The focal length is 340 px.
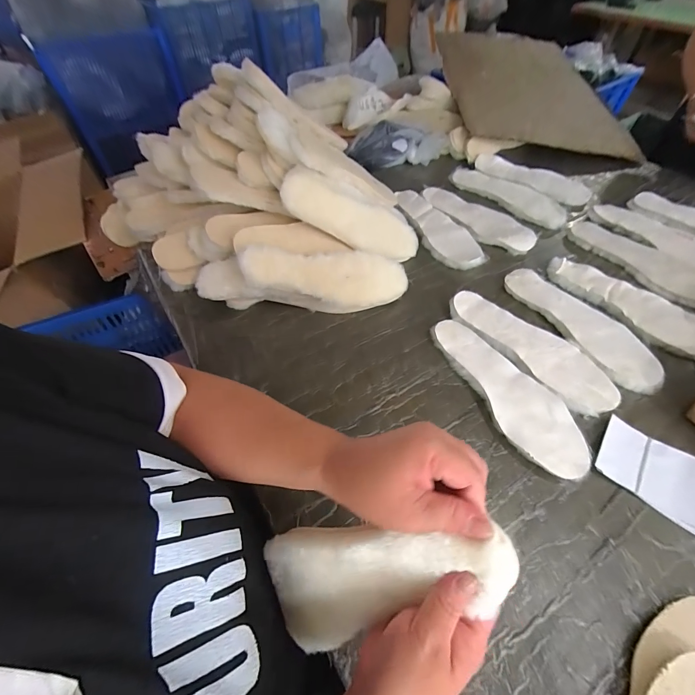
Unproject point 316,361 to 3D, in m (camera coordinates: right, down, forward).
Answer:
(-0.048, 0.022, 0.533)

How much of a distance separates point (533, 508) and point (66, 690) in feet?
1.413

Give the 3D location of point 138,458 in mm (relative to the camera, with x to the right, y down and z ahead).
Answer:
(-142, 76, 232)

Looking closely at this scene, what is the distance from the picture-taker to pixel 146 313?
91.8 centimetres

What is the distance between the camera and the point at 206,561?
0.230 metres

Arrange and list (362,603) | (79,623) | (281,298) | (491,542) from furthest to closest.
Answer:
(281,298) > (362,603) > (491,542) > (79,623)

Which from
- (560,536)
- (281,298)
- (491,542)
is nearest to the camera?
(491,542)

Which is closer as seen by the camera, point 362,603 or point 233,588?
point 233,588

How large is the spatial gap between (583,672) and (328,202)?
24.99 inches

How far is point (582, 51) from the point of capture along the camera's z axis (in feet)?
4.224

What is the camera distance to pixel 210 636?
216mm

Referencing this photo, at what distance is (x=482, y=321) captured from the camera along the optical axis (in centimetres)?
56.4

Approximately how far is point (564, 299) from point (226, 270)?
58.1 cm

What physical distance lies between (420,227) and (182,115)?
48.5cm

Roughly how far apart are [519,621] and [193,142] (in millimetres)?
798

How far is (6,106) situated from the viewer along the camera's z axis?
1.522 m

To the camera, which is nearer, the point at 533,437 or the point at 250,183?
the point at 533,437

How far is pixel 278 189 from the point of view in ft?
1.900

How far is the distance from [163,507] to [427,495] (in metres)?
0.175

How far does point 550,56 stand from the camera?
1.160 metres

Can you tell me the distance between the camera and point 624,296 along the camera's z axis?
0.591 metres

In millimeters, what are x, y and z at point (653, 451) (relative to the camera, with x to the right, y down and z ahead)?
(393, 134, 438)

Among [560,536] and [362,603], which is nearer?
[362,603]
